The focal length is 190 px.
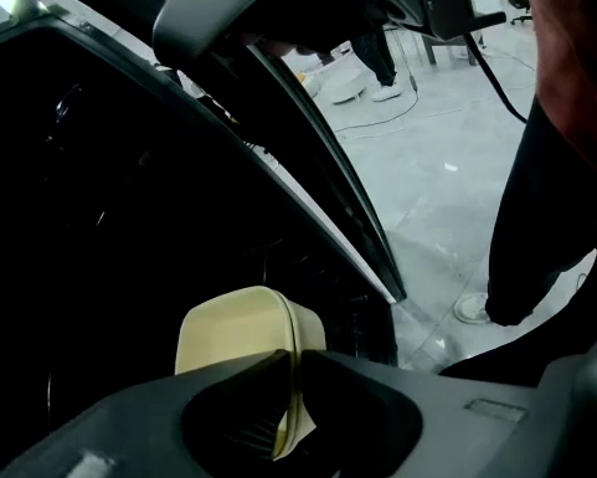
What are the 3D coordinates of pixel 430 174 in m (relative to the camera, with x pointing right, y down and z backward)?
(0.690, -0.354, -0.869)

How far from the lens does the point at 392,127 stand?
116.3 cm

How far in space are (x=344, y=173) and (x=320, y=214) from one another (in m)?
0.07

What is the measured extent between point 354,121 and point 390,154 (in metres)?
0.58

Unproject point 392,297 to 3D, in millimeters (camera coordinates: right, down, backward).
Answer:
(365, 217, -656)

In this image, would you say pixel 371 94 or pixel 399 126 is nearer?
pixel 399 126

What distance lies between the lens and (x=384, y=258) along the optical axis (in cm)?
39.0

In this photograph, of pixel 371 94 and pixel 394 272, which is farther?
pixel 371 94

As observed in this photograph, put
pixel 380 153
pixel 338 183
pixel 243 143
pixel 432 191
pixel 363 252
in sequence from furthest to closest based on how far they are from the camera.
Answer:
1. pixel 380 153
2. pixel 432 191
3. pixel 363 252
4. pixel 338 183
5. pixel 243 143

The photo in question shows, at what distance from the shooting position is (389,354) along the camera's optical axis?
0.58 m

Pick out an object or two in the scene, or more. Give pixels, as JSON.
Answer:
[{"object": "container", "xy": [238, 332]}]

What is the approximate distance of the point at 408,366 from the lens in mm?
563

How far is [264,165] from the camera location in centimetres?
18.7

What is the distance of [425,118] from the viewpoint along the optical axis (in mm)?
1040

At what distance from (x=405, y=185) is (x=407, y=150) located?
10.92 inches

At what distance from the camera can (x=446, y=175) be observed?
0.81 m

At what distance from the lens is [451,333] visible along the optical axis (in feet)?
1.76

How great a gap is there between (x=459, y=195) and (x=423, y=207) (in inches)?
7.45
